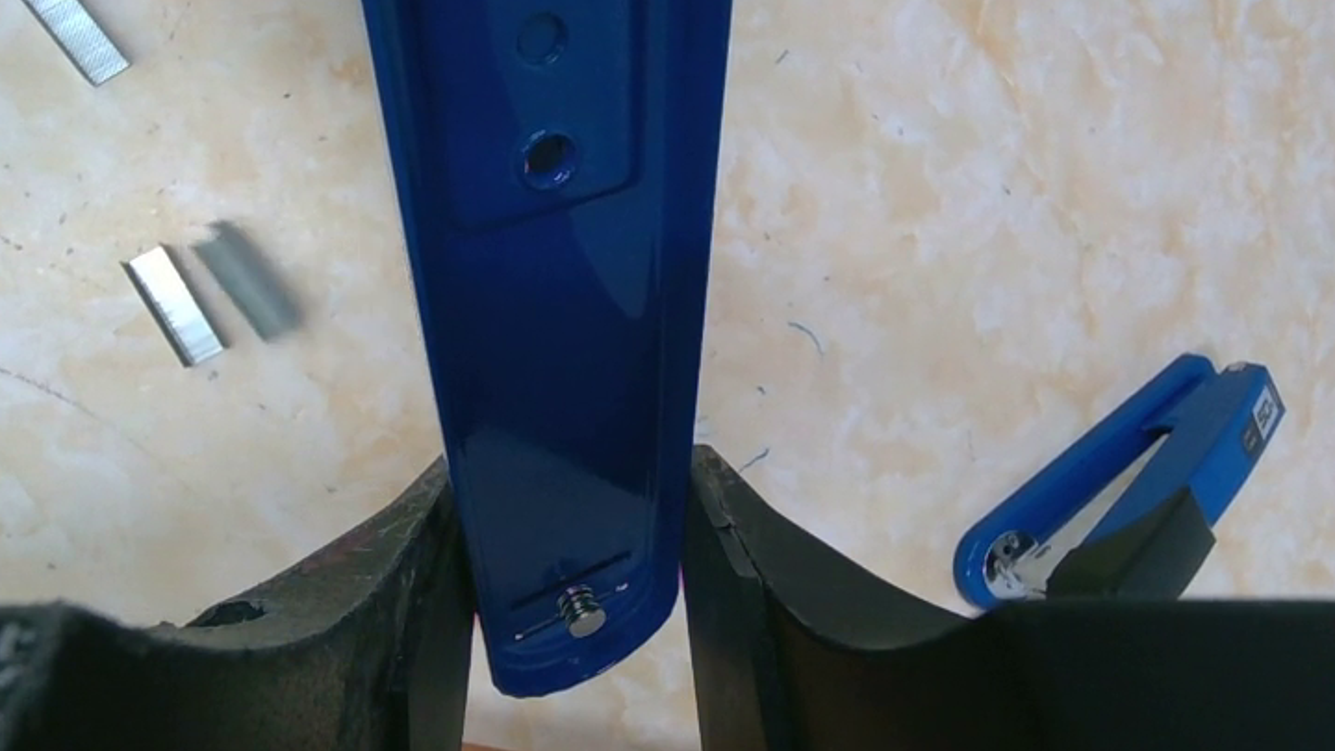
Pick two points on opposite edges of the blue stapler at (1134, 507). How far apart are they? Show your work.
Physical size ≈ 7.0 cm
Endpoints: (1079, 440), (1191, 576)
Apparent size = √((1191 - 1079)² + (576 - 440)²) = 176 px
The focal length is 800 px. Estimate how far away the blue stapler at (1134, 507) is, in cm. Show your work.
Depth = focal length · physical size / apparent size = 800 · 7.0 / 176 = 31.8 cm
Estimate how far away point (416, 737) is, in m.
0.082
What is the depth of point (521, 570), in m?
0.115
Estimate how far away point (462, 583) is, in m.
0.106
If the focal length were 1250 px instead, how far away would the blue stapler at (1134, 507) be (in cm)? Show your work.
Depth = focal length · physical size / apparent size = 1250 · 7.0 / 176 = 49.7 cm
